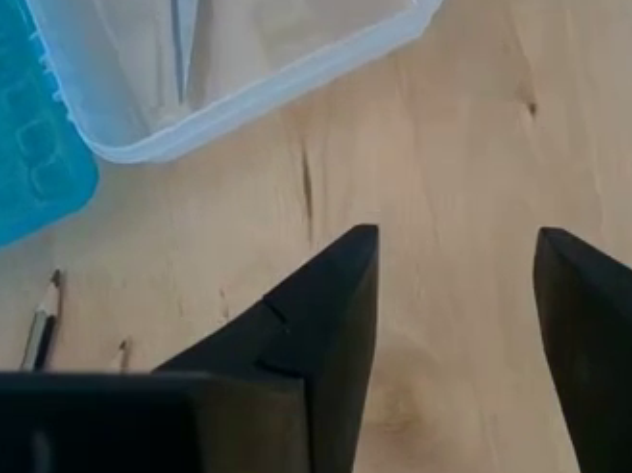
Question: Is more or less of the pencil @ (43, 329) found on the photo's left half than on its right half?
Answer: more

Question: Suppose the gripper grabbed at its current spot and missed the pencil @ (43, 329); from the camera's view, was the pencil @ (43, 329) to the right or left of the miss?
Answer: left

